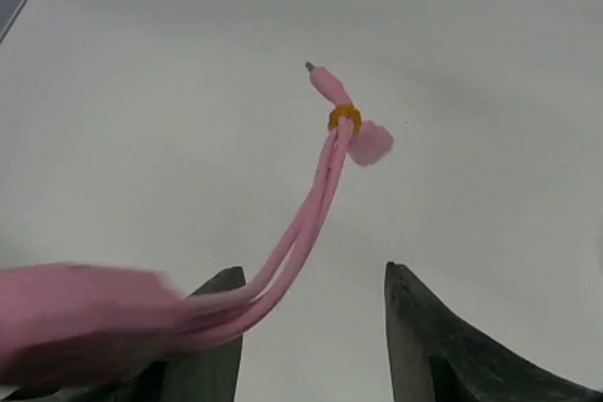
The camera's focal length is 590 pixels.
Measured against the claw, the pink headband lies left.
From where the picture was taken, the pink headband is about 9 cm away.
